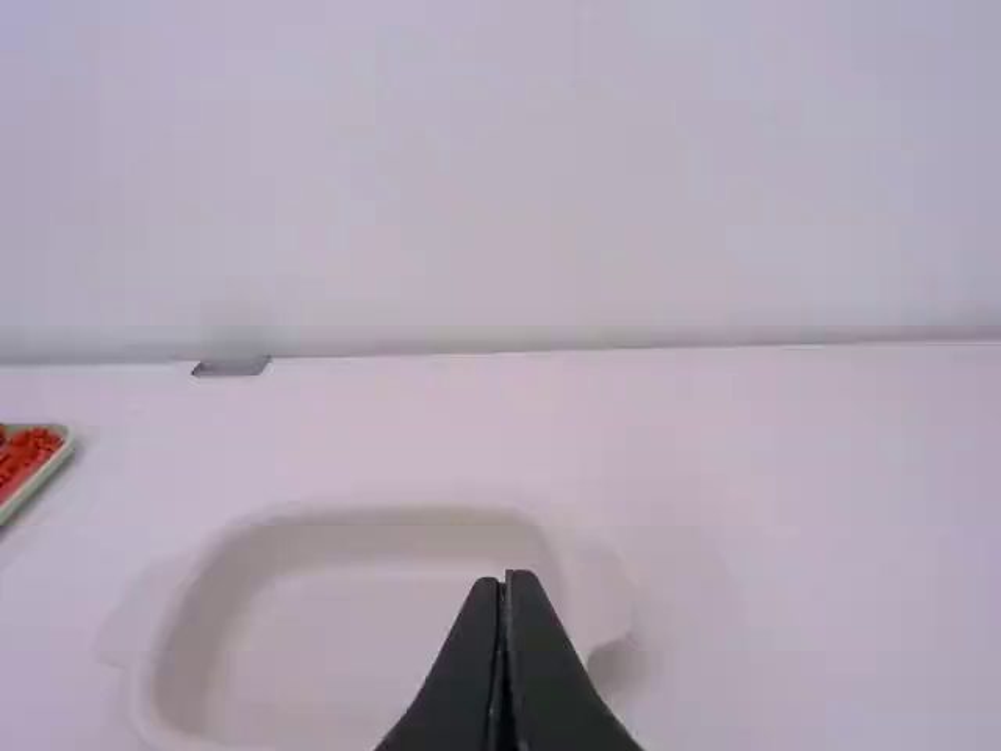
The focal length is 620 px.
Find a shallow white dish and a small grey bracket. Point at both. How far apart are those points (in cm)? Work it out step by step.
Shallow white dish: at (293, 637), depth ~ 31.1 cm
Small grey bracket: at (227, 366), depth ~ 56.4 cm
Difference in the image plane ~ 20.6 cm
Depth difference = 56.4 - 31.1 = 25.3 cm
Distance = sqrt(difference in the image plane**2 + depth difference**2) = sqrt(20.6**2 + 25.3**2) = 32.6 cm
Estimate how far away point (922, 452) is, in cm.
43.2
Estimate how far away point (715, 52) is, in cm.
47.9
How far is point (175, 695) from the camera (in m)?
0.260
